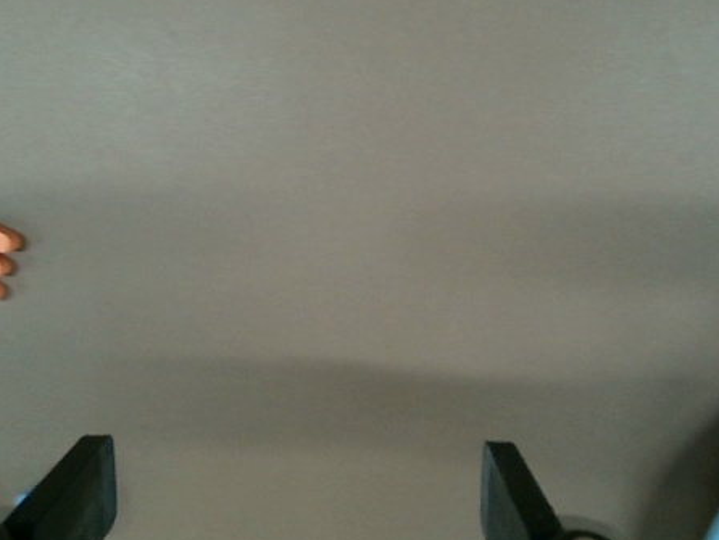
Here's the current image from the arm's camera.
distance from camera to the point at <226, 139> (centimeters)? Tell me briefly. The point at <226, 139> has a depth from the camera of 23.9 cm.
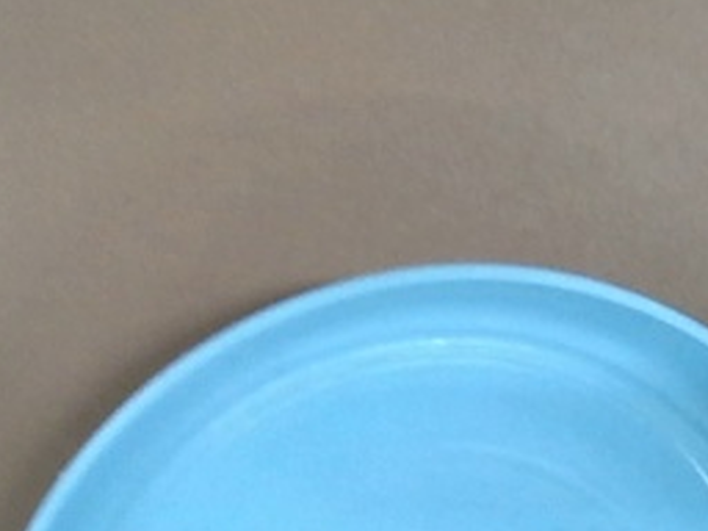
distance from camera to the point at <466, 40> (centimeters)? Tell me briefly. The point at <466, 40> has a depth from the camera of 24.0 cm.
